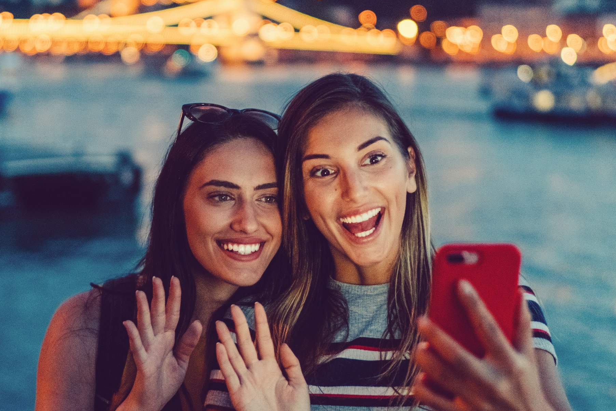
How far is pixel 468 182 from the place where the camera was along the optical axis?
26.9 meters

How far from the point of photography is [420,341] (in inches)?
52.9

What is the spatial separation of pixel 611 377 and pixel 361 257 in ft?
27.7

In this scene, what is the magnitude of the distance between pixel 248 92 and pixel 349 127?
62730mm

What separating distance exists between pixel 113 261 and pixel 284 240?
12208 mm

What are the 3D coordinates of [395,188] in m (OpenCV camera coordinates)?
(0.12, -0.02, 1.45)

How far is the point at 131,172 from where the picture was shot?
57.1ft

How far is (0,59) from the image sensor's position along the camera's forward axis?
41166mm

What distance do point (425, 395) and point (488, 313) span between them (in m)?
0.11

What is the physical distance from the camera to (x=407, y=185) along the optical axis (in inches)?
59.1

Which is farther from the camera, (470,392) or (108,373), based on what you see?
(108,373)

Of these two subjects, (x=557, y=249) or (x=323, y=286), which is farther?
(x=557, y=249)

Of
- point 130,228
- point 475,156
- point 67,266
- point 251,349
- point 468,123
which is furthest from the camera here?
point 468,123

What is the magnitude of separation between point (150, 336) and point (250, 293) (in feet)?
0.66

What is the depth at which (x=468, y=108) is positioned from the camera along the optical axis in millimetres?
56416

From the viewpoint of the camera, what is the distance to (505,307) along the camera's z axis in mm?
1096

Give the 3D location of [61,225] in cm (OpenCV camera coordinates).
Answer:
(-367, 29, 1591)

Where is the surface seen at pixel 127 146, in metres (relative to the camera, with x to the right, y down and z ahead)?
(-5.41, -1.76, 32.23)

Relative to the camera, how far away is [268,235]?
4.82ft

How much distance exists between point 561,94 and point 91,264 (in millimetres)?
37212

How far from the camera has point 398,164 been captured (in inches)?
57.2

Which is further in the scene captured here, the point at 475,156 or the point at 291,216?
the point at 475,156

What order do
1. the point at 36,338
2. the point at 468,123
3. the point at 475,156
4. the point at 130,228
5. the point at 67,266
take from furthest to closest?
the point at 468,123 → the point at 475,156 → the point at 130,228 → the point at 67,266 → the point at 36,338
